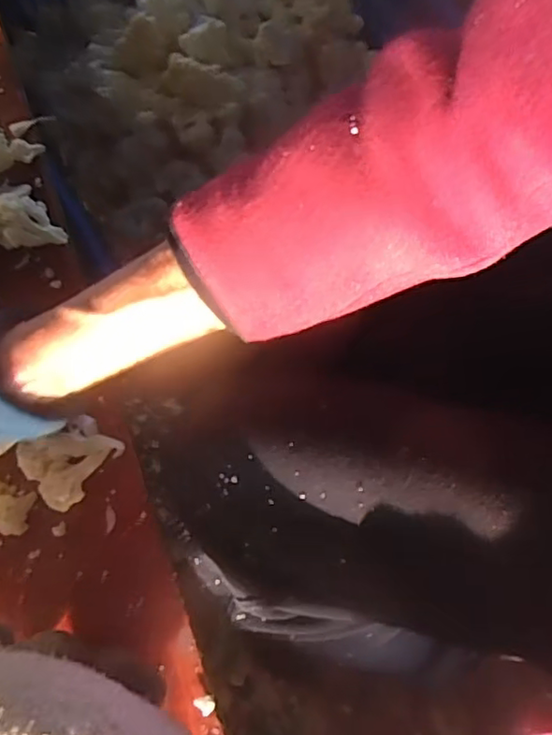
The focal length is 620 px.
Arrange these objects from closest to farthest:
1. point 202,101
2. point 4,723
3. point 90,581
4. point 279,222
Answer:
point 4,723
point 279,222
point 90,581
point 202,101

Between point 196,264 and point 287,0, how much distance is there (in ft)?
1.367

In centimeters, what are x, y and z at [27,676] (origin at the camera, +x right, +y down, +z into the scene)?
(-9.3, 11.6, 23.7)

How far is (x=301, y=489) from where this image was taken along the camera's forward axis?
26.4cm

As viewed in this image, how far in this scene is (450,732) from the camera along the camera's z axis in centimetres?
62.3

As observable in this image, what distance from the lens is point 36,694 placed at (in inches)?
8.96

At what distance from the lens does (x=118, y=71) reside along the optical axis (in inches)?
20.67

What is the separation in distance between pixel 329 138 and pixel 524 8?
8.5 centimetres

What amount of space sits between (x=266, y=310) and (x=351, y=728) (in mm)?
521

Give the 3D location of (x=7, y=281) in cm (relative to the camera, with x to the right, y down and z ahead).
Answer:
(-15.4, -5.0, 35.7)

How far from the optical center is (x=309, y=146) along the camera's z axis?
0.264 meters

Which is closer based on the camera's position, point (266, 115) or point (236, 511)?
point (236, 511)

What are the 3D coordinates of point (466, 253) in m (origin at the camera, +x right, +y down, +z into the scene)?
(0.088, -0.053, 0.284)

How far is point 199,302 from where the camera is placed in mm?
283

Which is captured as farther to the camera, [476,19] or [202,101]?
[202,101]

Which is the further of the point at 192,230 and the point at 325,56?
the point at 325,56

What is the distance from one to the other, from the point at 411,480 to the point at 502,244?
0.116 metres

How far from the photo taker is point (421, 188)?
0.265 m

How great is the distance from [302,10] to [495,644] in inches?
21.44

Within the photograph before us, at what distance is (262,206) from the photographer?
265mm

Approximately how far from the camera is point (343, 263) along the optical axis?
276 mm

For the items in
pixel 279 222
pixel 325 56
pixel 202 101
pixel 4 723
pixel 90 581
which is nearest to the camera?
pixel 4 723

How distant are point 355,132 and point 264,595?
21.4 centimetres
